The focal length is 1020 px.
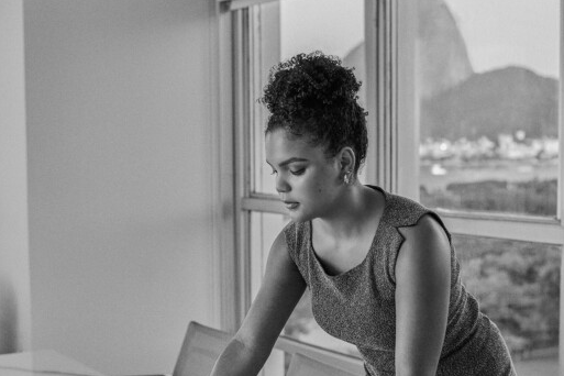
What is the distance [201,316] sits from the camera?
5201mm

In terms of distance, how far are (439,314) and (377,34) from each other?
2553 millimetres

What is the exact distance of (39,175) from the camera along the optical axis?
186 inches

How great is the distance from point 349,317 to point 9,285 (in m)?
3.27

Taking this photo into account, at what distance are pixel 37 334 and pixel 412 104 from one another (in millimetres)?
2050

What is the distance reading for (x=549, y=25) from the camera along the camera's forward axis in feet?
11.7

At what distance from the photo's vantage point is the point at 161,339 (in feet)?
16.6

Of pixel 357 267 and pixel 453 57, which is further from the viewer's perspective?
pixel 453 57

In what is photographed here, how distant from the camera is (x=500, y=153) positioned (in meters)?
3.78

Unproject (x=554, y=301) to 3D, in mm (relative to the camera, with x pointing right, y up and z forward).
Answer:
(947, -396, 3536)

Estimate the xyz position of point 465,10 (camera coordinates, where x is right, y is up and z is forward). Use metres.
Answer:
(0.71, 0.68, 3.95)

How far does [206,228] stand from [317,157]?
11.1 ft

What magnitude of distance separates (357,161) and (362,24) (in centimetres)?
255

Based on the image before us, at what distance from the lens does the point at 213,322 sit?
520 centimetres

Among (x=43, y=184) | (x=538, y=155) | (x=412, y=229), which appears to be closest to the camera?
(x=412, y=229)

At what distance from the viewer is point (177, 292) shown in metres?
5.11

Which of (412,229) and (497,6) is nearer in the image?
(412,229)

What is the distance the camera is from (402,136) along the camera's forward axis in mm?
4167

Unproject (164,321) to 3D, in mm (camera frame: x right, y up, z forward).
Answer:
(-592, -672, 5072)

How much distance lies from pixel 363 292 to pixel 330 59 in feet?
1.49

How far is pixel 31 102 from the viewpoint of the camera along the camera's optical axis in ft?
15.4

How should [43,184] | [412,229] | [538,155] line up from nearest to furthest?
[412,229] → [538,155] → [43,184]

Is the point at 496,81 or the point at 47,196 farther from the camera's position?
the point at 47,196
